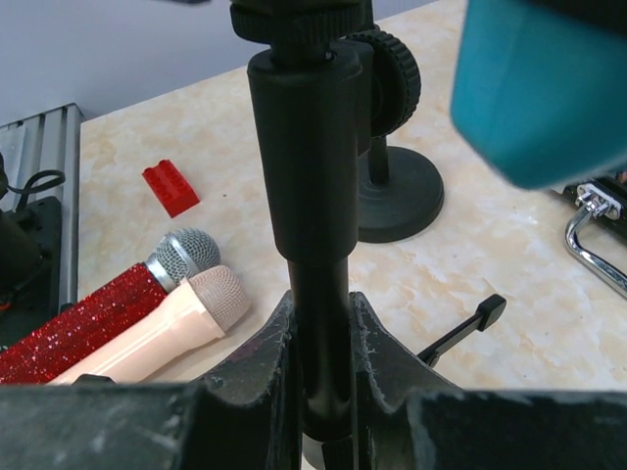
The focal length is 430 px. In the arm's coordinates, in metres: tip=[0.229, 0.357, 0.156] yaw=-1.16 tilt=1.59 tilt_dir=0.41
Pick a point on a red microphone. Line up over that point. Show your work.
Red microphone: at (34, 361)
Where the gripper would land: (366, 429)
Offset right in the picture ≈ -0.219 m
Offset up in the picture ≈ 0.042 m
Picture right, in the arm's axes = (cos(yaw), sin(yaw)) = (cos(-1.16), sin(-1.16)) = (0.399, -0.917)
Picture up, in the arm's axes = (-sin(yaw), cos(yaw)) = (0.917, 0.399)
Move = offset right · picture right + offset up · picture up = -0.219 · (0.399, -0.917) + 0.042 · (0.917, 0.399) = (-0.049, 0.218) m
Target = tip + move = (0.229, 0.357) + (-0.049, 0.218) = (0.180, 0.575) m
Length of the move = √((-0.049)² + 0.218²) = 0.223 m
Already lined up (within 0.02 m)? 0.223 ≥ 0.02, so no
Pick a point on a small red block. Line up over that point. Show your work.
Small red block: at (169, 186)
Where the gripper would land: (366, 429)
Offset right in the picture ≈ -0.179 m
Offset up in the picture ≈ 0.226 m
Picture right, in the arm's axes = (cos(yaw), sin(yaw)) = (cos(-1.16), sin(-1.16)) = (0.399, -0.917)
Picture up, in the arm's axes = (-sin(yaw), cos(yaw)) = (0.917, 0.399)
Move = offset right · picture right + offset up · picture up = -0.179 · (0.399, -0.917) + 0.226 · (0.917, 0.399) = (0.136, 0.254) m
Target = tip + move = (0.229, 0.357) + (0.136, 0.254) = (0.365, 0.611) m
Length of the move = √(0.136² + 0.254²) = 0.288 m
Already lined up (within 0.02 m)? 0.288 ≥ 0.02, so no
